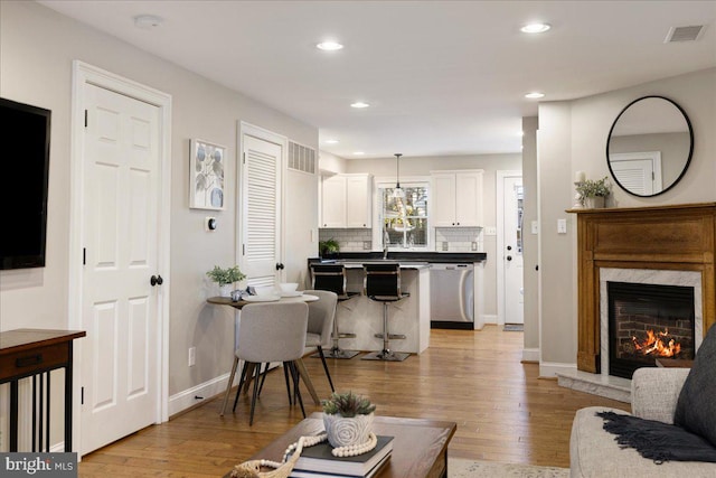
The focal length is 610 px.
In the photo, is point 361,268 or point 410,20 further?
point 361,268

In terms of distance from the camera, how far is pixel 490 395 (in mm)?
5035

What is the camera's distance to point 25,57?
3217 mm

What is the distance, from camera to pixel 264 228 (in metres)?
5.95

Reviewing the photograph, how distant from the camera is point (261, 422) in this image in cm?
427

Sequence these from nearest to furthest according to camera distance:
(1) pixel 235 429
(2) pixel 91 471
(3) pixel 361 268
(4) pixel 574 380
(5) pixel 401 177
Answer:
(2) pixel 91 471
(1) pixel 235 429
(4) pixel 574 380
(3) pixel 361 268
(5) pixel 401 177

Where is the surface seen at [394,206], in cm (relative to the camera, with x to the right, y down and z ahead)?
(59, -53, 996)

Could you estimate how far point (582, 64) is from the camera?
180 inches

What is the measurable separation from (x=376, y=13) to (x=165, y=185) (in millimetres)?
1930

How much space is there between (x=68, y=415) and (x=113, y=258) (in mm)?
1197

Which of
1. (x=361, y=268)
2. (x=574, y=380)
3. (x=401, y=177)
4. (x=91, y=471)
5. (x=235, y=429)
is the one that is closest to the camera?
(x=91, y=471)

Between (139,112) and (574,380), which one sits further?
(574,380)

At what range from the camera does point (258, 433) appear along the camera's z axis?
402 cm

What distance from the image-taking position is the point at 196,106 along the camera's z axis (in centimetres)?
480

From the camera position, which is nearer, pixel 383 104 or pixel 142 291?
pixel 142 291

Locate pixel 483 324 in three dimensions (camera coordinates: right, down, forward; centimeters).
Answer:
(191, 129, 927)

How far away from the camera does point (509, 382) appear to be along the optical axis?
5.52m

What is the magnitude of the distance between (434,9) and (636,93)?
2612 mm

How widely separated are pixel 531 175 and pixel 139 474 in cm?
479

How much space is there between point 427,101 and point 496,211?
3.97 m

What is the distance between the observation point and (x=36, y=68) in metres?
3.28

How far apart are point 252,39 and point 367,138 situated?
13.2 ft

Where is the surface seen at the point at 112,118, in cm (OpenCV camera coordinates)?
(-155, -76, 387)
